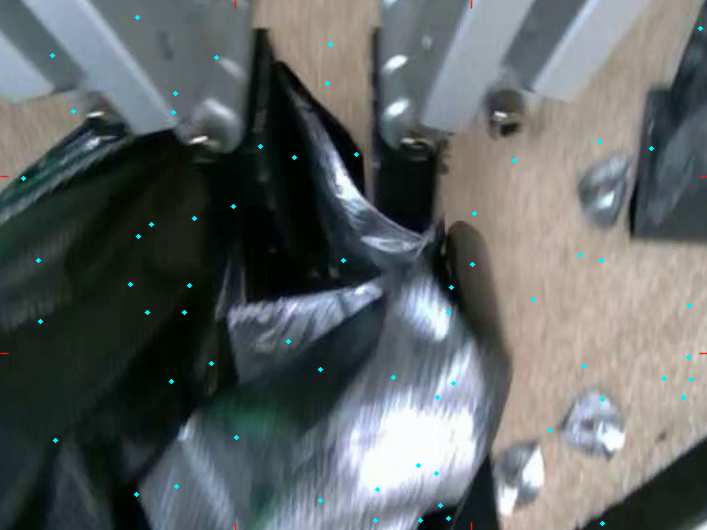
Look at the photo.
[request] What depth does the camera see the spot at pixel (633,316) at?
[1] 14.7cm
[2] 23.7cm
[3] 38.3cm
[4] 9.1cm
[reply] 3
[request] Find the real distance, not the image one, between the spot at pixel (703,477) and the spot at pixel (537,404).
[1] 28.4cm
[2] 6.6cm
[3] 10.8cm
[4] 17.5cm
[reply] 4
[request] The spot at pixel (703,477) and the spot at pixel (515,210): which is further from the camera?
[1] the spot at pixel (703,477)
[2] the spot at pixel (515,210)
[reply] 1
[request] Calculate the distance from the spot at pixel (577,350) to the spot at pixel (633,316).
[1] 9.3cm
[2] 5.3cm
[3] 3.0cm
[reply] 2
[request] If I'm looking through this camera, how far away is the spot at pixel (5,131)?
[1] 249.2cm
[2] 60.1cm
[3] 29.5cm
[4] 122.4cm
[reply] 3
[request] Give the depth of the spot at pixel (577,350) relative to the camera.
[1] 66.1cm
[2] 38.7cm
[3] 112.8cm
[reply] 2
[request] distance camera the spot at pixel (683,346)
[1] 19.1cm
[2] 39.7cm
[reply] 2
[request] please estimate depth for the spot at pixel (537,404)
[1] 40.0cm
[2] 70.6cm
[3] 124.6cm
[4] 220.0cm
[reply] 1
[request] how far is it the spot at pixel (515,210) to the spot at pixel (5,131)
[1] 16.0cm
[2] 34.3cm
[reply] 2
